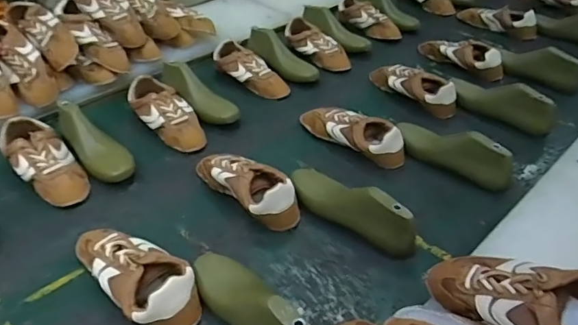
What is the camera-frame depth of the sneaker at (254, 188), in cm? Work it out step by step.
Edge pixels: (202, 158), (297, 225)
Actual size across the line of sight ≈ 20.3 cm
Size in pixels = √((297 - 202)² + (225 - 158)²) = 116 px
Focal length ≈ 470 px
Depth = focal length × actual size / size in pixels = 470 × 20.3 / 116 = 82.2 cm
